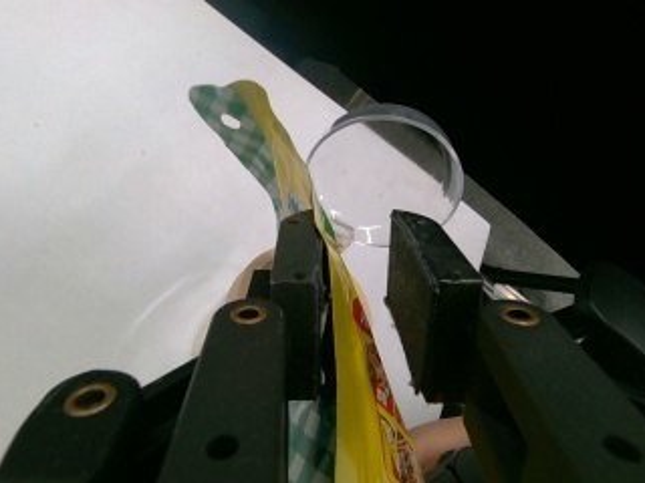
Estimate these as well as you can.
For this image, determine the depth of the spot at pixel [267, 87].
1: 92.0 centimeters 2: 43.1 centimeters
2
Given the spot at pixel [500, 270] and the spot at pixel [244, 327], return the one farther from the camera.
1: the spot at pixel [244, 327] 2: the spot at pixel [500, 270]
2
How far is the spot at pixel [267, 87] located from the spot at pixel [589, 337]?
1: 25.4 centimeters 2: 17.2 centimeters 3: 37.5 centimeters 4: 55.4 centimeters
3
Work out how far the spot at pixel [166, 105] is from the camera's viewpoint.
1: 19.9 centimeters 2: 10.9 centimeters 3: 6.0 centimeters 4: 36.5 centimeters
4
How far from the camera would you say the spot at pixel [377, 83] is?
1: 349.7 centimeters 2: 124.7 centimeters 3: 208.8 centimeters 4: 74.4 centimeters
2
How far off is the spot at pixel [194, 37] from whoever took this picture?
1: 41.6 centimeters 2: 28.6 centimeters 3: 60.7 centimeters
1
